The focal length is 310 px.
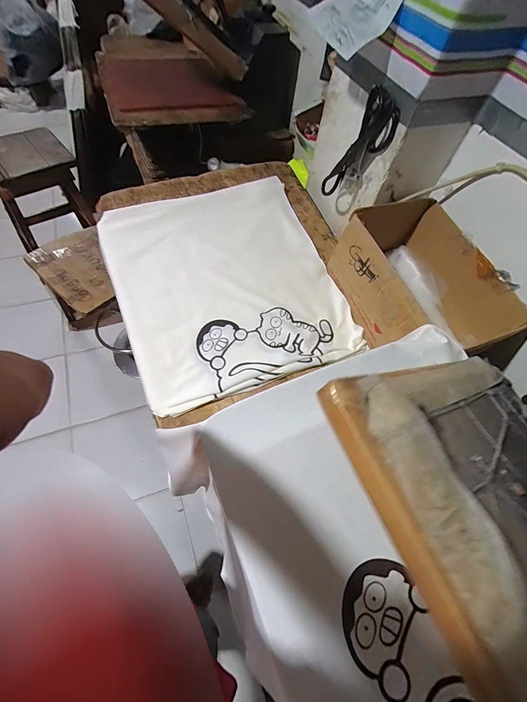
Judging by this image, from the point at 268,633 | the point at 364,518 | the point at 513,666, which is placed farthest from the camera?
the point at 364,518

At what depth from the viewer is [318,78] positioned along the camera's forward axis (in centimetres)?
102.8

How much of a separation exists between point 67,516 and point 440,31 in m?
1.834

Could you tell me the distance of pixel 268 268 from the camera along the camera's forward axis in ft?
2.640

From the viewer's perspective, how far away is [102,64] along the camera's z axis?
1.264m

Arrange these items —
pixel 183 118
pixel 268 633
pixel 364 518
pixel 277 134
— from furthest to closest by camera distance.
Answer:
pixel 277 134 → pixel 183 118 → pixel 364 518 → pixel 268 633

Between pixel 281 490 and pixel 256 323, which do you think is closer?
pixel 281 490

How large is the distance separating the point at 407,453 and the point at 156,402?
1.719 feet

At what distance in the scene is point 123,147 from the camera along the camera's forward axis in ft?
5.820

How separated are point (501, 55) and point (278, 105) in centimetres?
80.6

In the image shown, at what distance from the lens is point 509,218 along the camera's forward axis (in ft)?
2.099

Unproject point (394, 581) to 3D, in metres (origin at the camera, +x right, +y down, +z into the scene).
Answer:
(0.159, 0.282, 0.388)

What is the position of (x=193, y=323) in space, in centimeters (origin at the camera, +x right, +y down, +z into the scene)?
(-16.5, -6.5, 72.7)

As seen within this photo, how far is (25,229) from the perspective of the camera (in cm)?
148.4

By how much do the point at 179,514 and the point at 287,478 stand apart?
1.067 m

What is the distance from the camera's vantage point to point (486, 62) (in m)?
0.556

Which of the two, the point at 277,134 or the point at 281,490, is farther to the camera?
the point at 277,134

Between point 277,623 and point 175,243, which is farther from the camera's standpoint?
point 175,243

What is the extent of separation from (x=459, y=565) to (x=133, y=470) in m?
1.451

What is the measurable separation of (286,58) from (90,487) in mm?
1857

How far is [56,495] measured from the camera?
1.359 meters

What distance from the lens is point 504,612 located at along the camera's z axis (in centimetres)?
19.7

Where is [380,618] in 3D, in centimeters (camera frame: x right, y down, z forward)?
(13.5, 31.1, 36.9)
